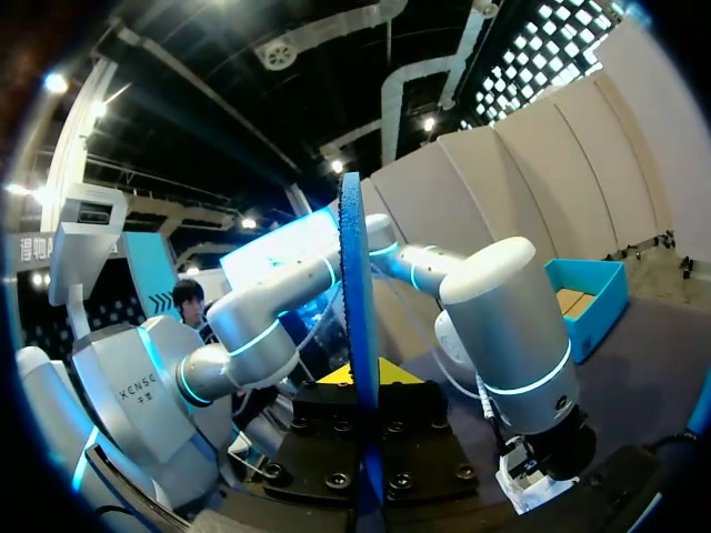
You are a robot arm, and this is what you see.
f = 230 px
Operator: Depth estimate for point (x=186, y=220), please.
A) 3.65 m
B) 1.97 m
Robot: A)
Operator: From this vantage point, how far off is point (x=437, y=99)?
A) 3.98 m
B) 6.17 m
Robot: A)
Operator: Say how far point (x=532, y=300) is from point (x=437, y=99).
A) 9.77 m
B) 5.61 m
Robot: B)
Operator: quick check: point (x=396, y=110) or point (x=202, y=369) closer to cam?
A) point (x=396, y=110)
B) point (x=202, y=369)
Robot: B)
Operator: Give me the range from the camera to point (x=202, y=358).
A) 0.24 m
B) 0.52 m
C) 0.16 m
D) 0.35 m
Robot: D)
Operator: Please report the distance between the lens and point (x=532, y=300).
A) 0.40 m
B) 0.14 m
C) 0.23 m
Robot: B)
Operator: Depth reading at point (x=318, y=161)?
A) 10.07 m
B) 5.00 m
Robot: B)
